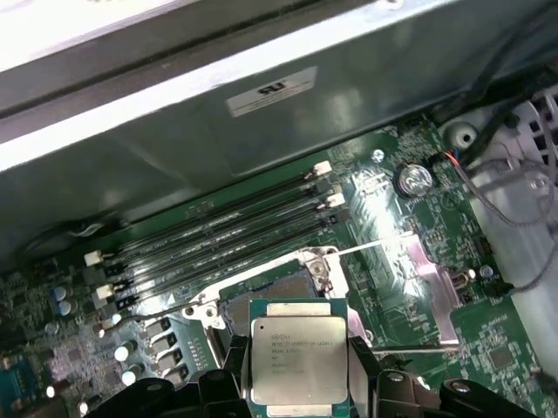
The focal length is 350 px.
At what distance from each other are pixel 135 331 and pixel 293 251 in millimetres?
108

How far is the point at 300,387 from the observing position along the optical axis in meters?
0.143

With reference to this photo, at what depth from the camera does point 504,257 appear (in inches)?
9.14

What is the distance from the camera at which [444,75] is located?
0.173m

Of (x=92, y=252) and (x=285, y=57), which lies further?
(x=92, y=252)

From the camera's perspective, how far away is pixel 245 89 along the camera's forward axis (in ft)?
0.338

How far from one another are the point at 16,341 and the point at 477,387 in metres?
0.241

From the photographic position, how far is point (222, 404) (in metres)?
0.090

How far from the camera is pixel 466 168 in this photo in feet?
0.790

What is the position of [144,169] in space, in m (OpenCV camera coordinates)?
(-0.055, -0.018, 0.139)

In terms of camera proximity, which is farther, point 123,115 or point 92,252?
point 92,252

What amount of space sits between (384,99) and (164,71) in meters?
0.134

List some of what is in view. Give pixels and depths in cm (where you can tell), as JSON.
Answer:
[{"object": "cpu cover", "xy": [432, 282]}, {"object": "metal case wall", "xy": [262, 131], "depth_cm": 14.8}]

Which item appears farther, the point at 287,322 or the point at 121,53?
the point at 287,322

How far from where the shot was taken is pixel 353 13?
7.2 cm

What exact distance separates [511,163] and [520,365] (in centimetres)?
13.2

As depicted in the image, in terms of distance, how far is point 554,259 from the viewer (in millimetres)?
233

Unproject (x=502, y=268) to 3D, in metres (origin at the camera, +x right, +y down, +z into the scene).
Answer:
(0.152, 0.038, 0.231)
